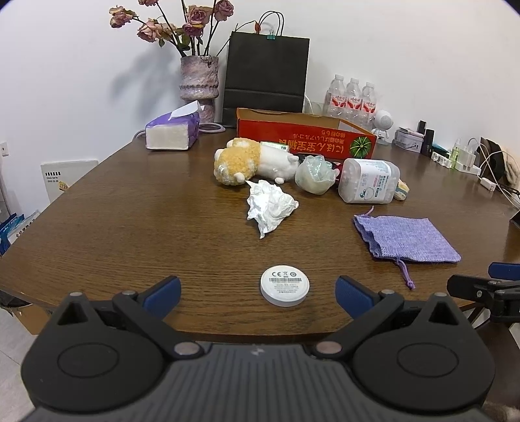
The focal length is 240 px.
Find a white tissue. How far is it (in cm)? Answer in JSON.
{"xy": [269, 205], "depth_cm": 27.0}
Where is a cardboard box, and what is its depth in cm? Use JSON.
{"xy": [333, 138], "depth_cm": 50.9}
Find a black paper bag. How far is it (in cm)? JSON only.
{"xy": [266, 73], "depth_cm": 67.1}
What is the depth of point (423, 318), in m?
0.066
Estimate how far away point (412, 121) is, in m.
0.839
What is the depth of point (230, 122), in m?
0.742
